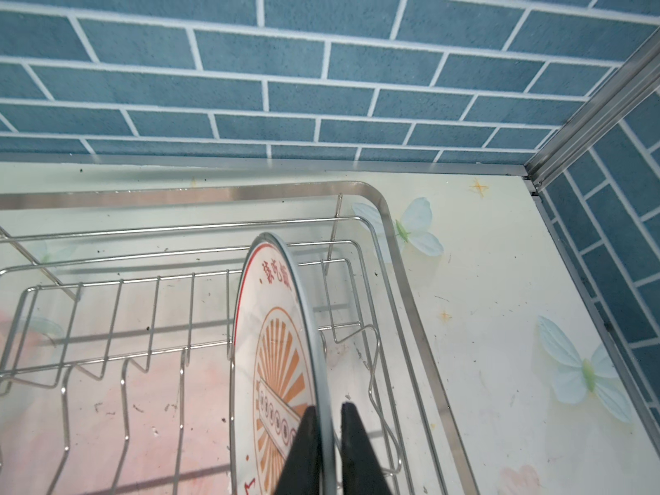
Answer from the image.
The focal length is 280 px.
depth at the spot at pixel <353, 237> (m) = 0.333
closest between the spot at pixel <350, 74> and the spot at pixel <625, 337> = spot at pixel <350, 74>
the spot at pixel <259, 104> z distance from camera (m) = 0.326
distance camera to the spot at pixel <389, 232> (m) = 0.206
